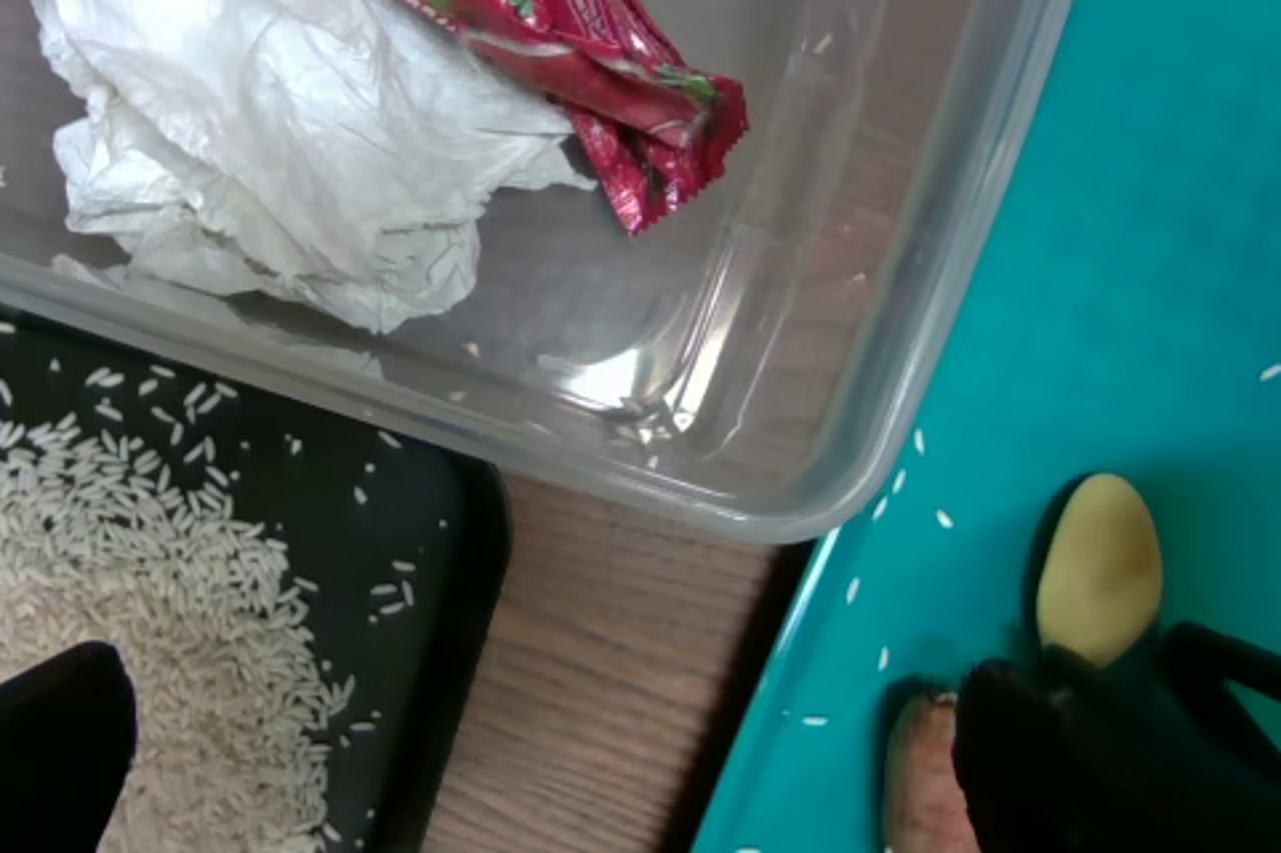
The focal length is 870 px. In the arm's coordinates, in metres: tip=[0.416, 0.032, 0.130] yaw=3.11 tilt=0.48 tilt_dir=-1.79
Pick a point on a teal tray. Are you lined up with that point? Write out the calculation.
Teal tray: pixel (1170, 355)
Going straight down, the gripper lands at: (495, 525)
Offset right in the image ≈ 0.189 m
Offset up in the image ≈ 0.047 m
Image right, in the arm's axes = (cos(yaw), sin(yaw)) = (cos(3.11), sin(3.11)) = (-1.000, 0.032)
Image up, in the arm's axes = (-sin(yaw), cos(yaw)) = (-0.032, -1.000)
Move = offset right * image right + offset up * image up = 0.189 * (-1.000, 0.032) + 0.047 * (-0.032, -1.000) = (-0.191, -0.041) m
New position = tip + move = (0.416, 0.032) + (-0.191, -0.041) = (0.225, -0.009) m
Length of the move = sqrt((-0.191)^2 + (-0.041)^2) = 0.195 m
Lined up (within 0.02 m)? 0.195 >= 0.02, so no
